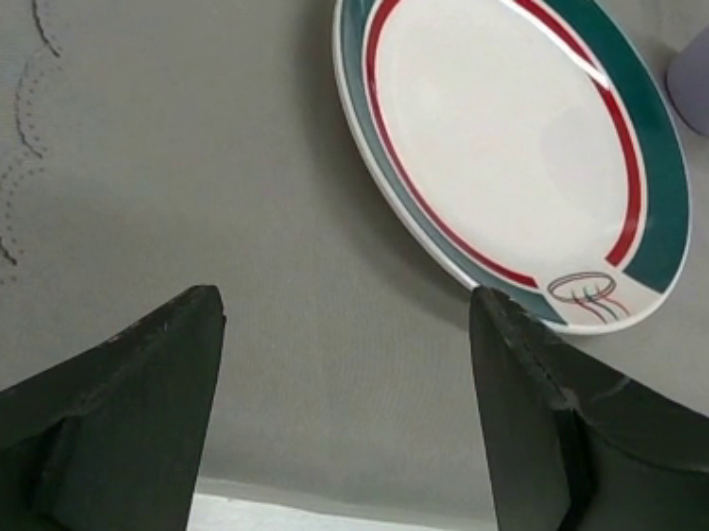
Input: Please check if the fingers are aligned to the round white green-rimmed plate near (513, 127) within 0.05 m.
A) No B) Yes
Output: A
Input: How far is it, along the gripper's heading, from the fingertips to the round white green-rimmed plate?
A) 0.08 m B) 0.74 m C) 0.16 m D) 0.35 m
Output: C
